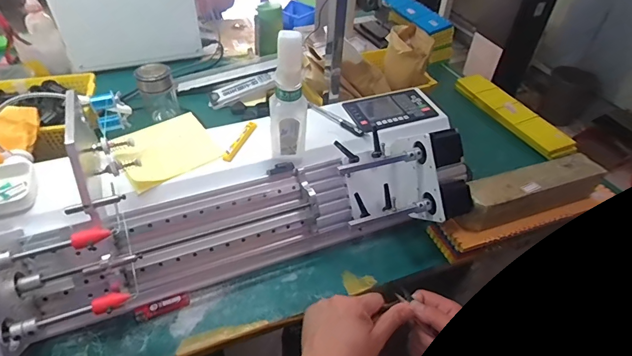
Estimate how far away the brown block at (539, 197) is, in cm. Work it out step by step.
Endpoints: (454, 218), (605, 175)
True size ~ 27.5 cm
Size in the image = sqrt((605 - 454)**2 + (218 - 175)**2) = 157 px
Focal length ~ 380 px
Distance from the camera = focal length * true size / size in the image = 380 * 27.5 / 157 = 66.6 cm
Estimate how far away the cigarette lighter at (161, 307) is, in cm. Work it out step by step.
Endpoints: (134, 316), (189, 298)
True size ~ 9.0 cm
Size in the image = sqrt((189 - 134)**2 + (316 - 298)**2) = 58 px
Distance from the camera = focal length * true size / size in the image = 380 * 9.0 / 58 = 59.0 cm
